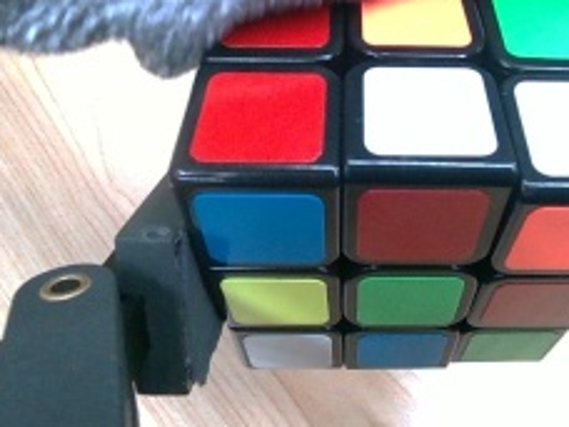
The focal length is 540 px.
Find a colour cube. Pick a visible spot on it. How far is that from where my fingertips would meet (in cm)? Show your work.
Where the fingertips would meet: pixel (390, 188), depth ~ 11.2 cm
Colour cube: pixel (425, 178), depth ~ 6.2 cm
Ahead = object depth - fingertip depth = 6.2 - 11.2 = -5.0 cm
Right of the fingertips ~ 0.0 cm
Down from the fingertips ~ -0.5 cm
Total distance = sqrt(ahead**2 + right**2 + down**2) = sqrt((-5.0)**2 + 0.0**2 + (-0.5)**2) = 5.0 cm
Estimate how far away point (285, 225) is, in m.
0.068
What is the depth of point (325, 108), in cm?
6.7
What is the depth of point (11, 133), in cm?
16.5
